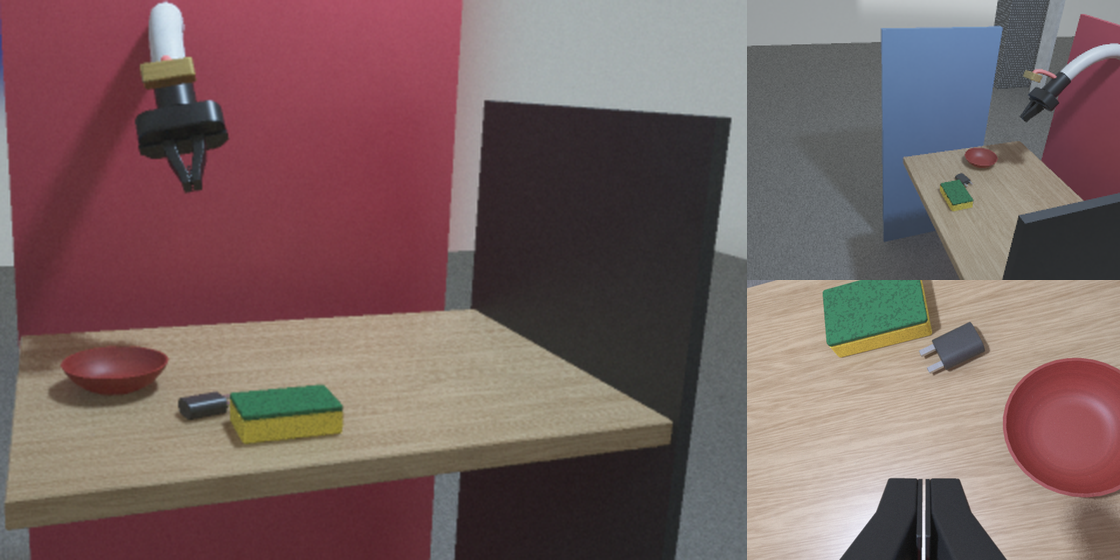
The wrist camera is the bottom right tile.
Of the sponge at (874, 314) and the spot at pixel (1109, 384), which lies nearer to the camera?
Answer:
The spot at pixel (1109, 384).
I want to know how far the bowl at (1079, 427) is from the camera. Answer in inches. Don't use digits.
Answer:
Fourteen inches.
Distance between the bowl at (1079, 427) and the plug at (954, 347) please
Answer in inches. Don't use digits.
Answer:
Six inches.
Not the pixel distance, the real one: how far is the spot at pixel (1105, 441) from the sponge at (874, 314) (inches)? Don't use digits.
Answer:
Ten inches.
